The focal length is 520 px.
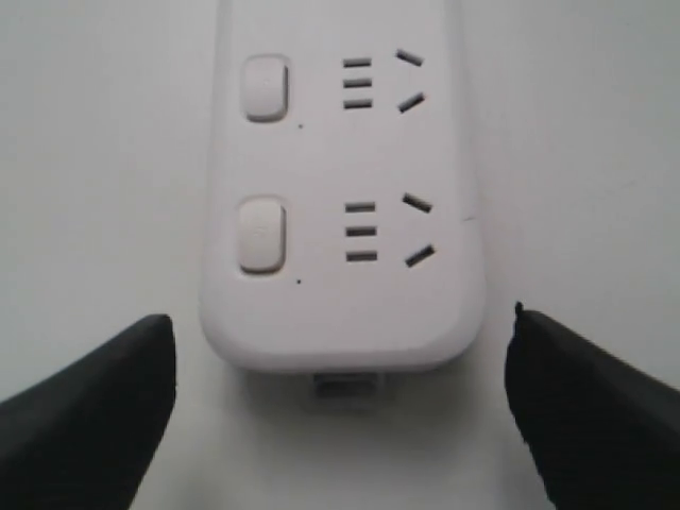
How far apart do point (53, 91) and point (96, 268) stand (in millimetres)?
66

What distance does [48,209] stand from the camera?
168 millimetres

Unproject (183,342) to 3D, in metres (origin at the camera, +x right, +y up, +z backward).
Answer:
(-0.045, -0.032, -0.152)

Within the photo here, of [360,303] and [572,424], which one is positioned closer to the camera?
[572,424]

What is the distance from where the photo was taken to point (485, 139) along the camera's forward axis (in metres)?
0.164

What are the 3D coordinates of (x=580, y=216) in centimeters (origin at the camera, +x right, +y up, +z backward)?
(7.1, 0.4, -15.5)

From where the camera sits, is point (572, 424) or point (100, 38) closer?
point (572, 424)

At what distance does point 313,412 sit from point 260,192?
63 mm

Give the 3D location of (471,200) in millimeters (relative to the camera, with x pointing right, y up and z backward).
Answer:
(31, 7, -123)

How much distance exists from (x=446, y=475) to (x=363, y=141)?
0.291ft

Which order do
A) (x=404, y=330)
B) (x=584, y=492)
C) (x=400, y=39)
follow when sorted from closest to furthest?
1. (x=584, y=492)
2. (x=404, y=330)
3. (x=400, y=39)

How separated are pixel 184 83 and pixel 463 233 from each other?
0.111 metres

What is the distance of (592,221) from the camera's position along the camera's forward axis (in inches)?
6.08

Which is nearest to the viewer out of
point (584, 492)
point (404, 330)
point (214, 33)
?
point (584, 492)

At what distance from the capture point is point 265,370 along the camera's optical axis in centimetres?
11.6

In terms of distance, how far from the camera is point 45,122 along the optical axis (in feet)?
0.581

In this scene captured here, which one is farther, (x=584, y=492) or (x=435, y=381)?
(x=435, y=381)

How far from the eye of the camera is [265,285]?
120mm

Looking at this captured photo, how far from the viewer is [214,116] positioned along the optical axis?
137 mm

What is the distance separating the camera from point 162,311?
0.155m

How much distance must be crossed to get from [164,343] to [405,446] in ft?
0.235

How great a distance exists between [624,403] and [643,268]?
0.280 feet

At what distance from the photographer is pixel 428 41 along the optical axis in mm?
136
